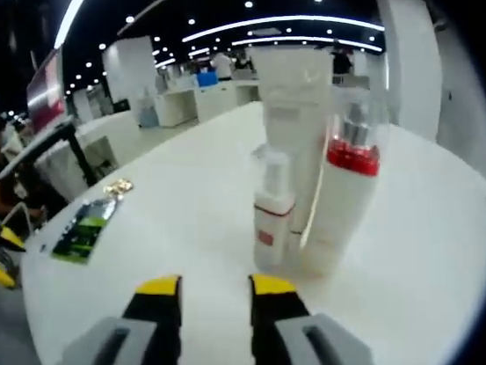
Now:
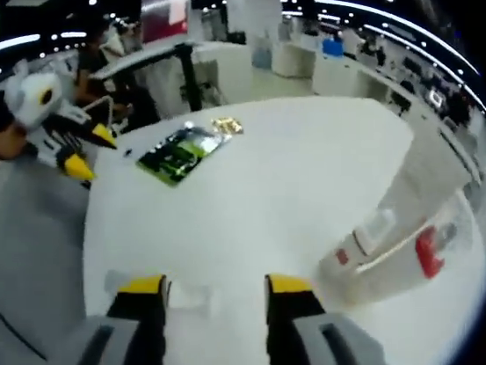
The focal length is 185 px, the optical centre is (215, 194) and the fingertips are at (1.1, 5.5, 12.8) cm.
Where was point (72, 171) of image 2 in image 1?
out of view
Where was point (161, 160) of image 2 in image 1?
[69, 243]
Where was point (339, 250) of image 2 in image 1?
[258, 232]
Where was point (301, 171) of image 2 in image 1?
[196, 192]
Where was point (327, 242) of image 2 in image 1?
[241, 232]
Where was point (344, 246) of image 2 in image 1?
[259, 224]
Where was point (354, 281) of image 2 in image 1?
[304, 255]
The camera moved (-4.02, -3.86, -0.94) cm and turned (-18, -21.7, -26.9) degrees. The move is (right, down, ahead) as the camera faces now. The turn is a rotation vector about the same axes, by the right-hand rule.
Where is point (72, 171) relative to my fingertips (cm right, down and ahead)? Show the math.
Match in image 1: out of view, so can't triangulate
Depth ~ 18.1 cm
Right of the camera ~ -18.2 cm
Down from the camera ~ -2.9 cm
Offset = (right, down, depth) - fingertips = (-18.2, -2.9, 18.1) - (1.1, 5.5, 12.8) = (-19.3, -8.4, 5.3) cm
Between the fingers? no
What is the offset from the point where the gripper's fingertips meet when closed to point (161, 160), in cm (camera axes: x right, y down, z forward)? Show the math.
Match in image 1: (69, 243)
Lens distortion: too large to triangulate
Depth ~ 31.9 cm
Right of the camera ~ -9.8 cm
Down from the camera ~ -6.2 cm
Offset = (right, down, depth) - fingertips = (-9.8, -6.2, 31.9) - (1.1, 5.5, 12.8) = (-10.9, -11.7, 19.1) cm
Between the fingers? no
